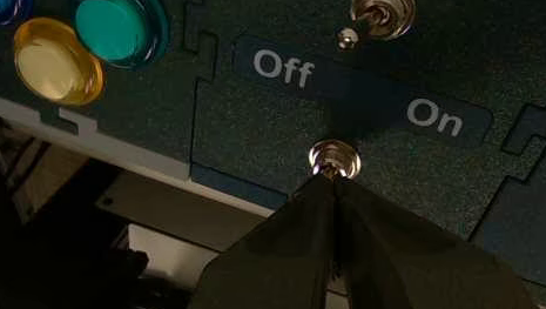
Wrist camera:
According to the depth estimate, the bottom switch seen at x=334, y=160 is 16.0 centimetres from the camera.
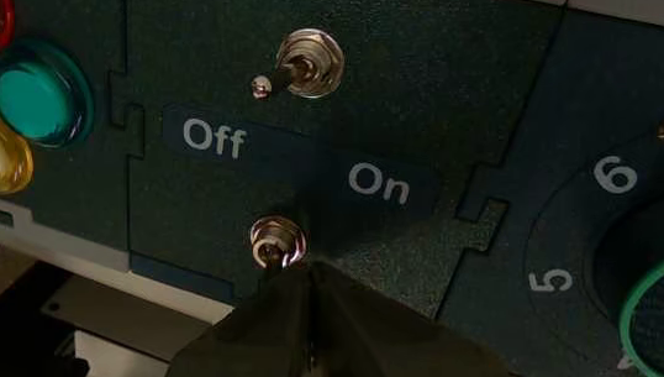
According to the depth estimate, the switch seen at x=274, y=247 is 15.6 centimetres from the camera.
